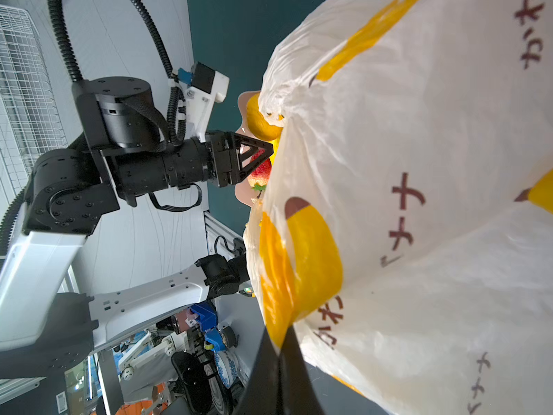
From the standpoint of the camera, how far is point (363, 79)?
80mm

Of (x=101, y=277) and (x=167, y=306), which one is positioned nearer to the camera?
(x=167, y=306)

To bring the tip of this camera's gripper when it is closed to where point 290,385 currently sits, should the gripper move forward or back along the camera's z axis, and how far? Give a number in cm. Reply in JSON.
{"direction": "back", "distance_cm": 3.2}

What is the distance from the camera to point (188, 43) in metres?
0.687

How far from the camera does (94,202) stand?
24.6cm

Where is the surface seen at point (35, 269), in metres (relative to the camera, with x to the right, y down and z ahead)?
(-0.266, 0.064, 0.258)

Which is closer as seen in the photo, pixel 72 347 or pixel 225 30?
pixel 72 347

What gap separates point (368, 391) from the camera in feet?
0.388

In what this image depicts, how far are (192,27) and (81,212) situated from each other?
0.649 m

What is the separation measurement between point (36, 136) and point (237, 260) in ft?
1.760

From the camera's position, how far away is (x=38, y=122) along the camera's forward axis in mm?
525

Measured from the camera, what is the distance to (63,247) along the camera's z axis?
259mm

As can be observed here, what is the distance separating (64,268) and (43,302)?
5.2cm

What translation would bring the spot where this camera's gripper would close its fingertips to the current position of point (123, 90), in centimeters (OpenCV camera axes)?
(-15.4, -15.9, 13.6)

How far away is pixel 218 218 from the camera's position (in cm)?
76.4

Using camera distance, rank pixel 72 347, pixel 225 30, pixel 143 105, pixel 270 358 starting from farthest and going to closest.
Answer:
pixel 225 30, pixel 72 347, pixel 143 105, pixel 270 358

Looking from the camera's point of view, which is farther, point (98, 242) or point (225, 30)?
point (98, 242)

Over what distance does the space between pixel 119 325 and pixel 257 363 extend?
42.3 cm

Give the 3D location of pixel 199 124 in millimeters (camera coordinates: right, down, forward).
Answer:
(-101, -103, 304)

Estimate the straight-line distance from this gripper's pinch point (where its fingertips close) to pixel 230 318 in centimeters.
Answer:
81.8

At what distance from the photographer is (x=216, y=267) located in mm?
509

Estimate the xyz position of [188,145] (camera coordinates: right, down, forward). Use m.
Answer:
(-0.110, -0.073, 0.289)

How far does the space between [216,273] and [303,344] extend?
1.398 feet

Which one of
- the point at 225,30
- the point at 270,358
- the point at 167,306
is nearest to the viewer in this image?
the point at 270,358

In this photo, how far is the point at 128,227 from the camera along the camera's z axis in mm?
723

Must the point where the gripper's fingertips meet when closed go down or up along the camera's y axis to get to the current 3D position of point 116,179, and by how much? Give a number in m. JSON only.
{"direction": "up", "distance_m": 0.077}

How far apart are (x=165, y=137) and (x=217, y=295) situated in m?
0.365
